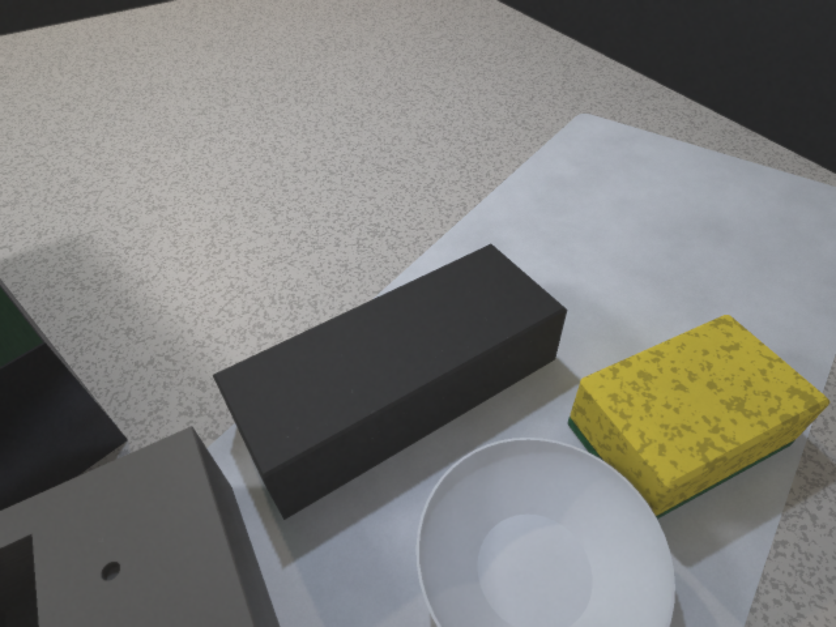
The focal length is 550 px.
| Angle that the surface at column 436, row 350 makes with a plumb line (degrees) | 90 |
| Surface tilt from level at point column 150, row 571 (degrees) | 0 |
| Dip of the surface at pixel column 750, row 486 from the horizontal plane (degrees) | 0 |
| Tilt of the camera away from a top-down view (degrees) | 42 |
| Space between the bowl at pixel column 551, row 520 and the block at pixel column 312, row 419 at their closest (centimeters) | 2.9 |
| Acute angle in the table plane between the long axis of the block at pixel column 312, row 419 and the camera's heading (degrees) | 60 |
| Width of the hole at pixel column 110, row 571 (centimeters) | 0.6 |
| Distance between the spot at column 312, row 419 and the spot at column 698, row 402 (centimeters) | 15.9 |
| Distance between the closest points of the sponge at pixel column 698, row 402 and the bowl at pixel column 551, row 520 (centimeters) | 0.5 |
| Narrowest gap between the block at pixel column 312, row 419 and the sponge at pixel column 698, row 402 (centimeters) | 3.1 |
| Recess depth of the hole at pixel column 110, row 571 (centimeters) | 0.4 |
